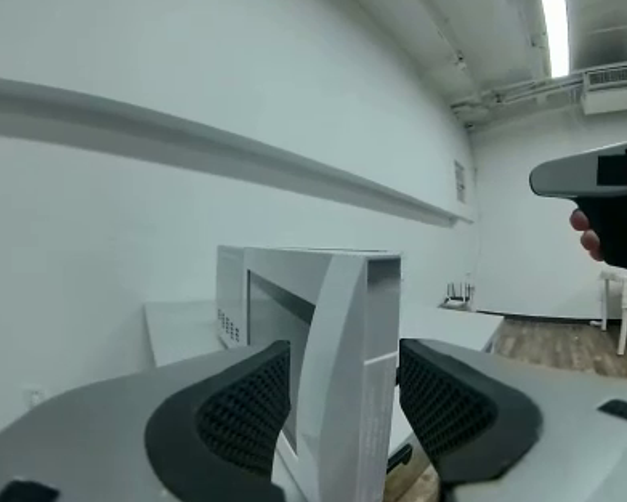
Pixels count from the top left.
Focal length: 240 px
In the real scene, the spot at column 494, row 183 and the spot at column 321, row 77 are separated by 307.3 centimetres, point to point.
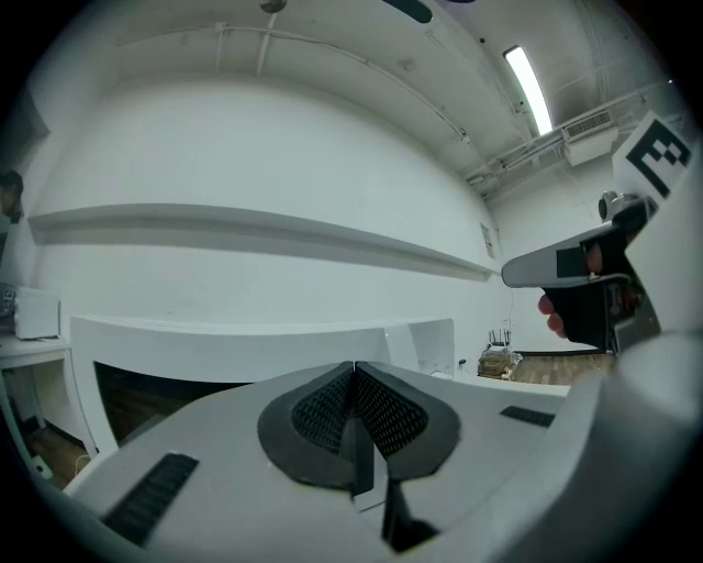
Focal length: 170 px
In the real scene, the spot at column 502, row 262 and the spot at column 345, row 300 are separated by 303.3 centimetres, point to point.
